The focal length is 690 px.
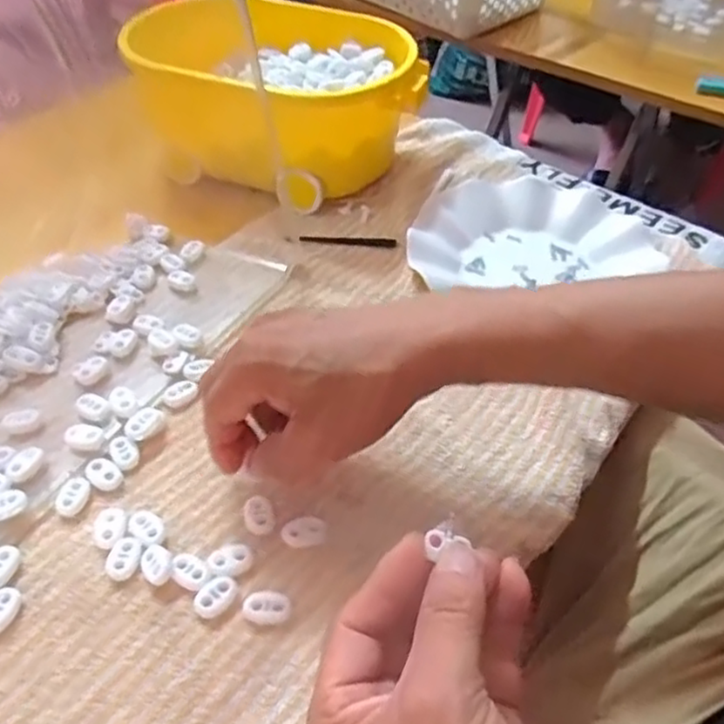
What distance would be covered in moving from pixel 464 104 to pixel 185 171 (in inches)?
54.70

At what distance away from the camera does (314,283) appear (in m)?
0.505

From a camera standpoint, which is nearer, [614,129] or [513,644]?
[513,644]

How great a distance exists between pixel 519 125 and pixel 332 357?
1.528 metres

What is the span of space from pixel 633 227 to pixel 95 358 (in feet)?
1.351

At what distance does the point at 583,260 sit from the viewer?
528 mm

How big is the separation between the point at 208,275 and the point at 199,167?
131 millimetres

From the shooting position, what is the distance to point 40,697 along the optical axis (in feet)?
1.025

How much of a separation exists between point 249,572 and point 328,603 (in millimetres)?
43

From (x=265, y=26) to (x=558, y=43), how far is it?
436 millimetres

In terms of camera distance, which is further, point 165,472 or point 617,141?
point 617,141

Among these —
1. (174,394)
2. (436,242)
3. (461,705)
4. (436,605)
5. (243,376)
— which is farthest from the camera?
(436,242)

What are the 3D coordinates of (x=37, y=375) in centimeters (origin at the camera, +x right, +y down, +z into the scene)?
(-20.4, 0.9, 43.5)

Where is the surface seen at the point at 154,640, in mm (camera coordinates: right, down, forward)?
(-98, 132, 329)

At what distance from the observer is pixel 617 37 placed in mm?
906

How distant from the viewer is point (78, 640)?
0.329 m

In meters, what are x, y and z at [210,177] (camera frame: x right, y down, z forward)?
(-0.126, -0.154, 0.578)

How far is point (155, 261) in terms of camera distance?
19.96 inches

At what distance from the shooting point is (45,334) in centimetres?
44.6

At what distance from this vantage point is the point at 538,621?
1.393 feet

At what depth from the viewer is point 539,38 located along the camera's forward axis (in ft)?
2.905

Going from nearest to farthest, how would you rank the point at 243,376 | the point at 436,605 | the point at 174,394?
the point at 436,605 < the point at 243,376 < the point at 174,394
